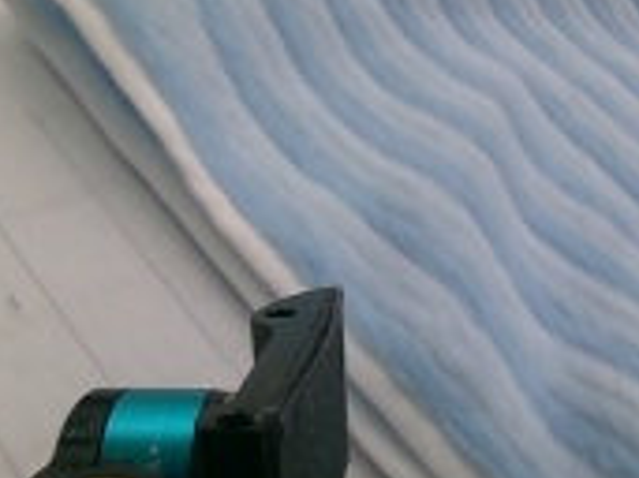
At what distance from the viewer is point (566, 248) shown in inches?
7.27

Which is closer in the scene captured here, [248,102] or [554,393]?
[554,393]

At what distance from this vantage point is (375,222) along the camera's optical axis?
181 mm

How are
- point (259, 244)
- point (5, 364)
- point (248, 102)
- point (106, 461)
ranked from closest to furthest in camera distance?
1. point (106, 461)
2. point (5, 364)
3. point (259, 244)
4. point (248, 102)

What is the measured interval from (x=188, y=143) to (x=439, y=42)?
3.28 inches

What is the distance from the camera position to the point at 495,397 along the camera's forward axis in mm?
157

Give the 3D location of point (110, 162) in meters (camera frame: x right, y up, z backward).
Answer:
(-0.043, 0.016, -0.182)

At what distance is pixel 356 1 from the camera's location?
217 millimetres

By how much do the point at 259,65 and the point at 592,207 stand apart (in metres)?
0.086

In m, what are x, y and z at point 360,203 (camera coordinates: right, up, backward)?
(0.010, 0.008, -0.184)

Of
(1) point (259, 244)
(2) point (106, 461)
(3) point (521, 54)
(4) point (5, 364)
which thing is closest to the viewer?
(2) point (106, 461)

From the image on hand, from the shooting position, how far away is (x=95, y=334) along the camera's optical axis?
15.1 cm

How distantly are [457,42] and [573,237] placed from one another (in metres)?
0.070

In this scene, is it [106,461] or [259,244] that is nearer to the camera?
[106,461]

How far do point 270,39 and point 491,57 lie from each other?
64 millimetres

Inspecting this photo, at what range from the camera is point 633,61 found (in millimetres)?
242

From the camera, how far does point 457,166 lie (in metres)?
0.195

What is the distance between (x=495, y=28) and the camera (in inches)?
9.27

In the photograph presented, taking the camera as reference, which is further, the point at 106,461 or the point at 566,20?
the point at 566,20

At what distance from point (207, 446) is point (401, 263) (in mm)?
110

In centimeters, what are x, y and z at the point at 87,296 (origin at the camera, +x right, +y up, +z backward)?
(-4.2, -1.1, -15.7)

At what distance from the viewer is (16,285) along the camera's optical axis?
0.511ft

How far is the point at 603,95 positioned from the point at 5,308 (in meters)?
0.164
